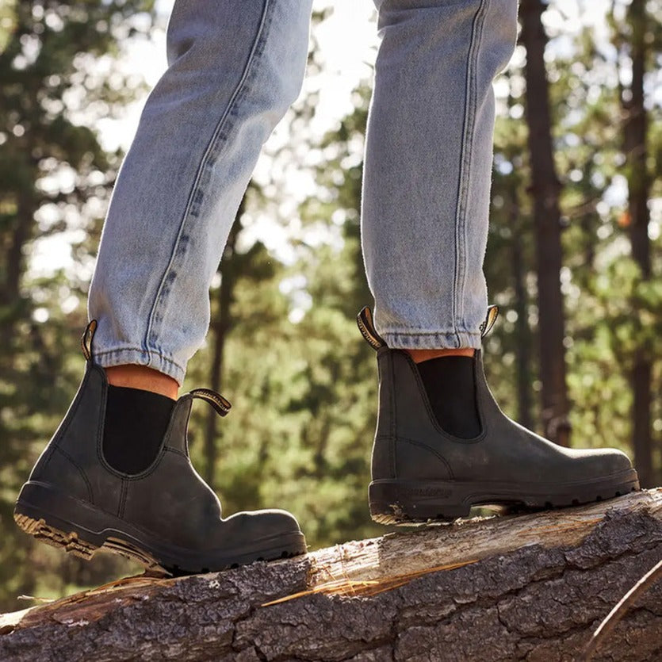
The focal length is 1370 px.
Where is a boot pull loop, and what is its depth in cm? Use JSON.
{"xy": [369, 328], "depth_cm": 149.9}
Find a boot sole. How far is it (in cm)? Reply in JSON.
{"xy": [128, 539], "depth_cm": 138.5}
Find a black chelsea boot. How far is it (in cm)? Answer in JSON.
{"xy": [140, 499], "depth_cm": 138.7}
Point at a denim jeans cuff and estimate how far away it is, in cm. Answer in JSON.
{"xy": [431, 339], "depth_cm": 145.7}
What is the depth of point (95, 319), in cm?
138.2
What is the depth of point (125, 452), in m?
1.39
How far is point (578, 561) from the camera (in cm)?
141.0
